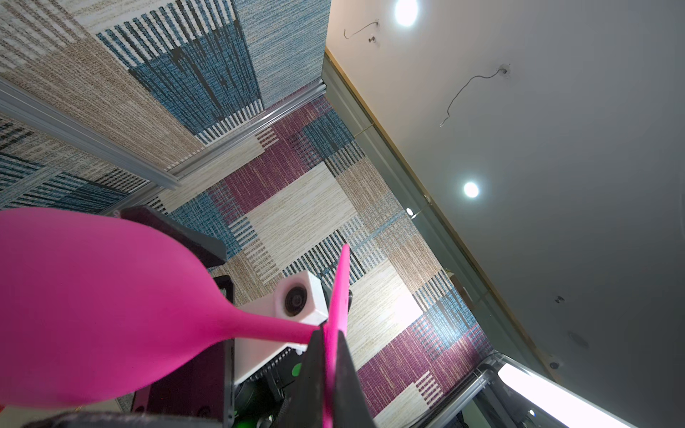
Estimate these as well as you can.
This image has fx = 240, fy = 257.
> Could you figure out which of point 239,47 and point 137,31 is farther away?
a: point 239,47
b: point 137,31
a
> Need depth of point 279,289 from the camera.
a: 0.183 m
b: 0.568 m
c: 0.322 m
d: 0.104 m
a
> Estimate the true distance between point 239,47 and point 361,45.
a: 1.134 m
b: 2.107 m
b
> I'd like the distance from the camera to point 210,94.
a: 2.188 m
b: 1.127 m
c: 4.250 m
d: 0.580 m
d
> Answer this for the image: point 361,45 closer to the camera than point 425,59?
a: No
b: Yes
a
> How much is the distance from point 305,295 to point 210,94?
a: 0.583 m
b: 0.845 m
a
> How far off is point 305,295 from whoever took this picture?
a: 0.783 m
b: 0.082 m
c: 0.369 m
d: 0.174 m
d
> Find the distance between point 425,59 and point 137,31.
a: 0.861 m
b: 1.855 m
b
